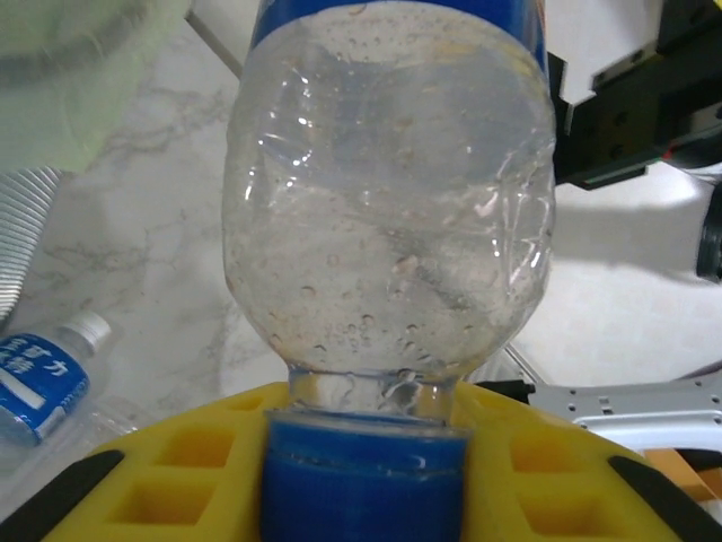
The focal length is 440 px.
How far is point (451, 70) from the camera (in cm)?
7.2
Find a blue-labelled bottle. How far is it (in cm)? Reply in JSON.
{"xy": [389, 186], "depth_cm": 6.9}
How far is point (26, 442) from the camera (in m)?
0.269
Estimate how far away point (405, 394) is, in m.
0.066
